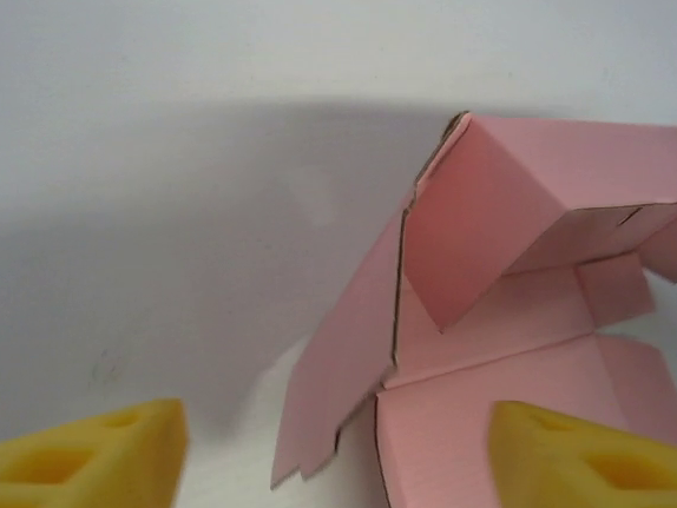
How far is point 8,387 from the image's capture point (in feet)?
0.452

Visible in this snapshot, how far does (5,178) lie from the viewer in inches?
6.13

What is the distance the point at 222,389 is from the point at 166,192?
7.8cm

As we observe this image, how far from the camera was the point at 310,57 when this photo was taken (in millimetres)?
231

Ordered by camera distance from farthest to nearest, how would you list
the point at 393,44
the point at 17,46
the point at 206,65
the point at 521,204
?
the point at 393,44 > the point at 206,65 > the point at 17,46 > the point at 521,204

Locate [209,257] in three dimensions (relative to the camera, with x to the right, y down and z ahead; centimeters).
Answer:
(-5.0, 0.1, 17.7)

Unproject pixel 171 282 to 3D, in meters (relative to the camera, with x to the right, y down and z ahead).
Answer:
(-0.061, 0.010, 0.168)

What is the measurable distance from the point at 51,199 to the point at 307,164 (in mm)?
103

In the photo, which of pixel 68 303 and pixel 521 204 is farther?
pixel 68 303

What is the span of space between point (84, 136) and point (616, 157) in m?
0.182

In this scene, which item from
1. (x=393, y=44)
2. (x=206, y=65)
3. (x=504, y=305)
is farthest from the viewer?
(x=393, y=44)

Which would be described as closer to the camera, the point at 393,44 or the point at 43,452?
the point at 43,452

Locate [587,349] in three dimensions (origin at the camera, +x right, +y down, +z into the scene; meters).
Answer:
(0.131, 0.050, 0.245)

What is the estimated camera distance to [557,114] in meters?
0.304

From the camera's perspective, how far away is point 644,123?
0.347 metres

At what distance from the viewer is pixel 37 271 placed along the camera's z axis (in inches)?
5.93

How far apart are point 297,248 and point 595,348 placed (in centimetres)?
17.0

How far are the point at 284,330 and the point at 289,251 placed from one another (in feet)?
0.108

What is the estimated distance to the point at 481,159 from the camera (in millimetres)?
124

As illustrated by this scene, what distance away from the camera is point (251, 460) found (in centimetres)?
16.0

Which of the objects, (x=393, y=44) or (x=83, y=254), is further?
(x=393, y=44)

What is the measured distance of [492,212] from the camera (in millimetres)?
126

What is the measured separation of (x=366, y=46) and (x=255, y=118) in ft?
0.284
